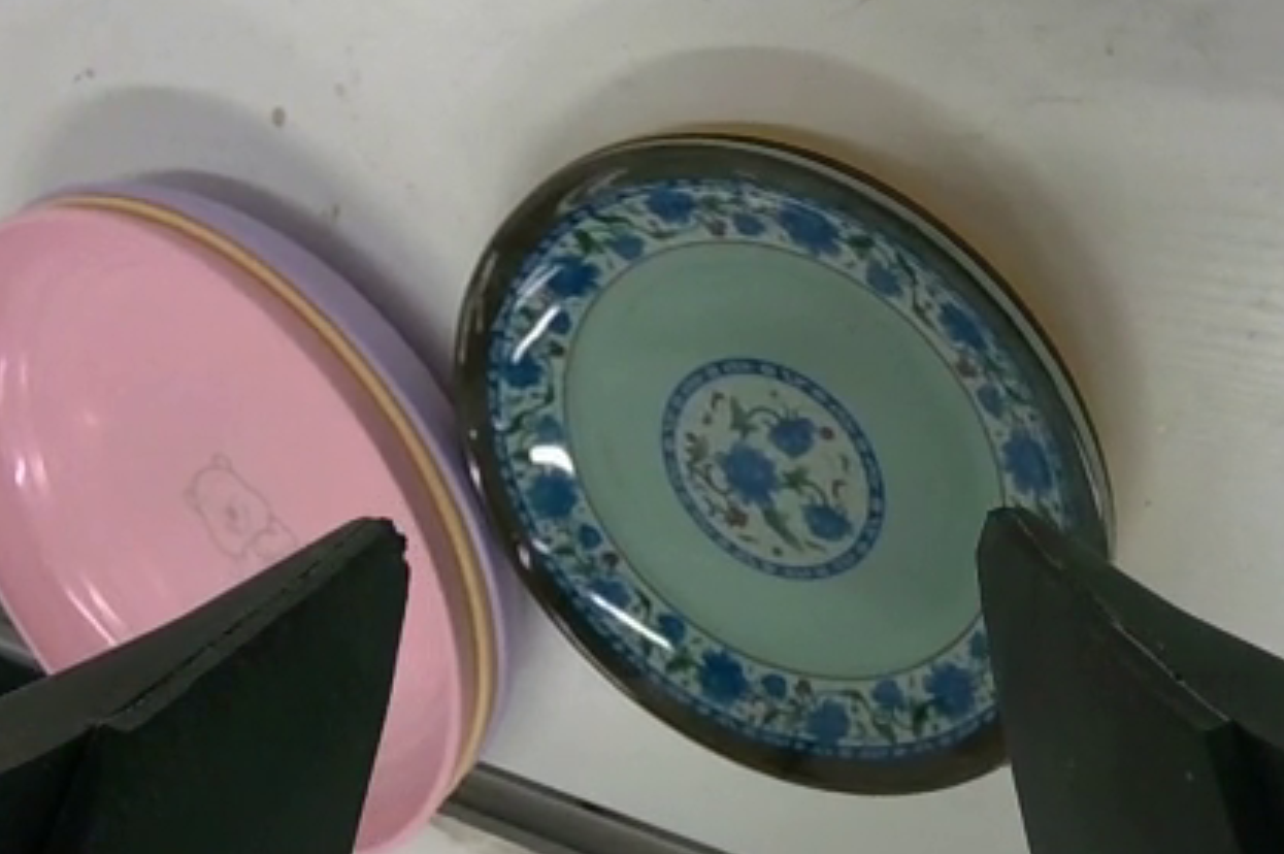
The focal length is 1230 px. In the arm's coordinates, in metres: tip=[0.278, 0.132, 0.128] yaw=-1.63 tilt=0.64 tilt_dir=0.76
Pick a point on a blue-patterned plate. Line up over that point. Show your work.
Blue-patterned plate: pixel (750, 388)
Where the gripper would land: (943, 294)
Offset right in the image ≈ -0.043 m
Offset up in the image ≈ -0.032 m
Image right, in the arm's axes = (cos(yaw), sin(yaw)) = (cos(-1.63), sin(-1.63)) = (-0.059, -0.998)
Image up, in the arm's axes = (-sin(yaw), cos(yaw)) = (0.998, -0.059)
Move = offset right × image right + offset up × image up = -0.043 × (-0.059, -0.998) + (-0.032) × (0.998, -0.059) = (-0.029, 0.045) m
Goal = tip + move = (0.278, 0.132) + (-0.029, 0.045) = (0.249, 0.177) m
Length of the move = √((-0.029)² + 0.045²) = 0.054 m
Lined up to begin with (within 0.02 m)? 0.054 ≥ 0.02, so no
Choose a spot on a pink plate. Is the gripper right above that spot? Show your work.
Pink plate: pixel (153, 431)
Where the gripper would land: (943, 294)
Offset right in the image ≈ -0.236 m
Offset up in the image ≈ -0.083 m
Image right, in the arm's axes = (cos(yaw), sin(yaw)) = (cos(-1.63), sin(-1.63)) = (-0.059, -0.998)
Image up, in the arm's axes = (-sin(yaw), cos(yaw)) = (0.998, -0.059)
Move = offset right × image right + offset up × image up = -0.236 × (-0.059, -0.998) + (-0.083) × (0.998, -0.059) = (-0.069, 0.240) m
Goal = tip + move = (0.278, 0.132) + (-0.069, 0.240) = (0.209, 0.372) m
Length of the move = √((-0.069)² + 0.240²) = 0.250 m
Lined up (within 0.02 m)? 0.250 ≥ 0.02, so no
